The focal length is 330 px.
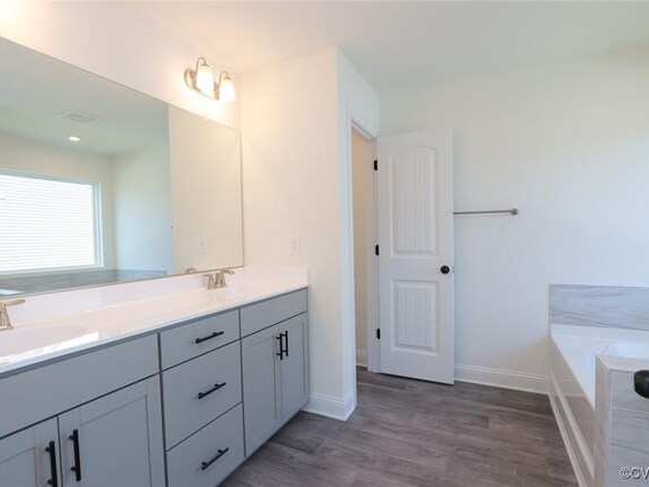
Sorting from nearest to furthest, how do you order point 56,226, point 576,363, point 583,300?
point 56,226 < point 576,363 < point 583,300

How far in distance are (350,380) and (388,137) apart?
6.13ft

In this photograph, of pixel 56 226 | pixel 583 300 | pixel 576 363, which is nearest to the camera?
pixel 56 226

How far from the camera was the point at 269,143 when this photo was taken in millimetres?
2252

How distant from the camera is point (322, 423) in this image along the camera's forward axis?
6.73 feet

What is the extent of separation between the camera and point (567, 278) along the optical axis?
2.32 metres

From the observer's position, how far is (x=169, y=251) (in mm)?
1894

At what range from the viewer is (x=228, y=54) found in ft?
6.82

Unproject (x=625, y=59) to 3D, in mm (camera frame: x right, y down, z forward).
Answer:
(1965, -1198, 2129)

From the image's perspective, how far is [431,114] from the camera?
265cm

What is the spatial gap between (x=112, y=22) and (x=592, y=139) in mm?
2930

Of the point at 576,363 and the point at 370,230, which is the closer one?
the point at 576,363

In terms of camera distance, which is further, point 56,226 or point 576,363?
point 576,363

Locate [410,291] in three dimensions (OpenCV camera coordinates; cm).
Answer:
(69, 39, 265)

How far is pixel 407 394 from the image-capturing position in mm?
2426

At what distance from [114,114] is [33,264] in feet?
2.60

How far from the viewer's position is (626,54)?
2.12 m

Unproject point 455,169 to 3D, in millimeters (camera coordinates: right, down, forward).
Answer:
(1041, -588, 2596)

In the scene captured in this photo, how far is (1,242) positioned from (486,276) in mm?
2804

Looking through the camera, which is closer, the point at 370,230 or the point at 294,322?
the point at 294,322

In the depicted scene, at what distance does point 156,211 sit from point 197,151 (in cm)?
49

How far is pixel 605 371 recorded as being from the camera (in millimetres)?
1042

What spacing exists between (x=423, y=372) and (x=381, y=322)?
0.50m
